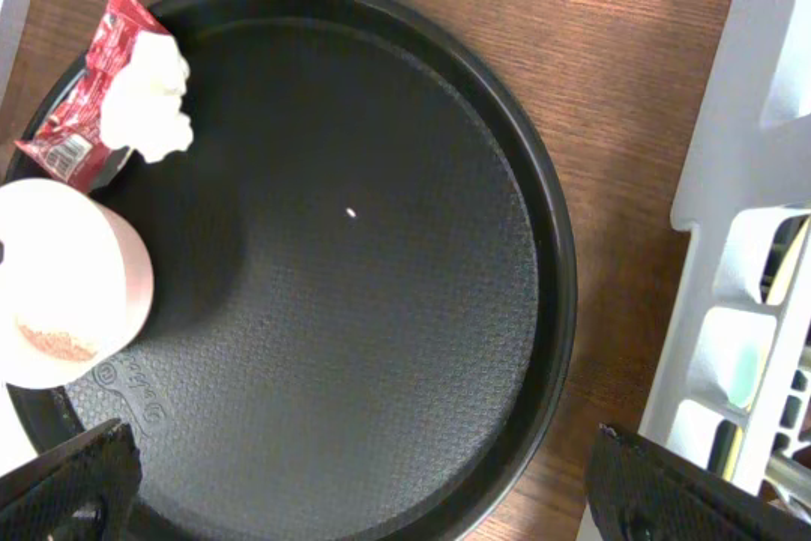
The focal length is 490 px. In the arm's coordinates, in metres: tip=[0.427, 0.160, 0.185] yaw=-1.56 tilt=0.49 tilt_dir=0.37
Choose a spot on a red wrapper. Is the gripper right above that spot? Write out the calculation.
Red wrapper: pixel (68, 149)
Going straight down, the gripper lands at: (425, 339)
Gap right in the image ≈ -0.221 m
Gap up in the image ≈ 0.114 m
Image right, in the arm's axes = (cos(yaw), sin(yaw)) = (cos(-1.56), sin(-1.56)) = (0.011, -1.000)
Image up, in the arm's axes = (-sin(yaw), cos(yaw)) = (1.000, 0.011)
Move = gap right * image right + gap up * image up = -0.221 * (0.011, -1.000) + 0.114 * (1.000, 0.011) = (0.112, 0.222) m
Target = tip + move = (0.427, 0.160) + (0.112, 0.222) = (0.539, 0.382) m
Distance to move = sqrt(0.112^2 + 0.222^2) = 0.249 m
Lined up (within 0.02 m)? 0.249 >= 0.02, so no
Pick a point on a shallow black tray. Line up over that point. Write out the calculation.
Shallow black tray: pixel (334, 382)
Going straight down, the gripper lands at: (425, 339)
Gap right in the image ≈ -0.054 m
Gap up in the image ≈ -0.027 m
Image right, in the arm's axes = (cos(yaw), sin(yaw)) = (cos(-1.56), sin(-1.56)) = (0.011, -1.000)
Image up, in the arm's axes = (-sin(yaw), cos(yaw)) = (1.000, 0.011)
Move = gap right * image right + gap up * image up = -0.054 * (0.011, -1.000) + (-0.027) * (1.000, 0.011) = (-0.028, 0.054) m
Target = tip + move = (0.427, 0.160) + (-0.028, 0.054) = (0.399, 0.214) m
Distance to move = sqrt((-0.028)^2 + 0.054^2) = 0.061 m
Lined up to begin with (within 0.02 m)? 0.061 >= 0.02, so no
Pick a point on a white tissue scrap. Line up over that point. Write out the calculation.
White tissue scrap: pixel (144, 125)
Going straight down, the gripper lands at: (425, 339)
Gap right in the image ≈ -0.161 m
Gap up in the image ≈ 0.124 m
Image right, in the arm's axes = (cos(yaw), sin(yaw)) = (cos(-1.56), sin(-1.56)) = (0.011, -1.000)
Image up, in the arm's axes = (-sin(yaw), cos(yaw)) = (1.000, 0.011)
Move = gap right * image right + gap up * image up = -0.161 * (0.011, -1.000) + 0.124 * (1.000, 0.011) = (0.122, 0.162) m
Target = tip + move = (0.427, 0.160) + (0.122, 0.162) = (0.549, 0.322) m
Distance to move = sqrt(0.122^2 + 0.162^2) = 0.203 m
Lined up to begin with (within 0.02 m)? 0.203 >= 0.02, so no
